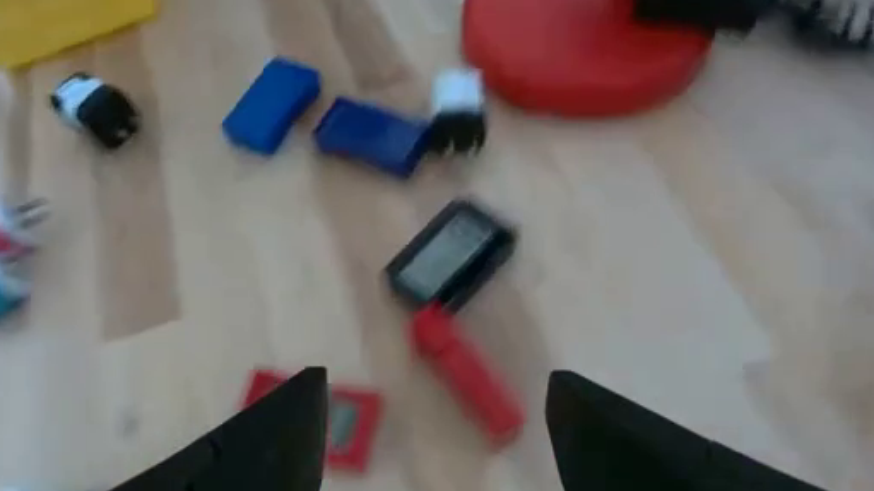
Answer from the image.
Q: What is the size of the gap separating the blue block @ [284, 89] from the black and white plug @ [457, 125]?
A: 7.5 cm
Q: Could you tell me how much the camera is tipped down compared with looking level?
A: 57°
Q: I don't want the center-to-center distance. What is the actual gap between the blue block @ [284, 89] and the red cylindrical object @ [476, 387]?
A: 15.3 cm
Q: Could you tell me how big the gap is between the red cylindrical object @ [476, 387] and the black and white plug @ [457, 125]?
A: 11.1 cm
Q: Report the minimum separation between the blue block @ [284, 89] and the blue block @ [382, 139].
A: 2.1 cm
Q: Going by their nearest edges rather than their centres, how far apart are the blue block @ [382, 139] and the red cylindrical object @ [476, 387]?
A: 9.6 cm
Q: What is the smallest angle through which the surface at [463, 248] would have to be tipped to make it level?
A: 3°
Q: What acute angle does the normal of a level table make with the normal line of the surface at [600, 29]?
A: 2°
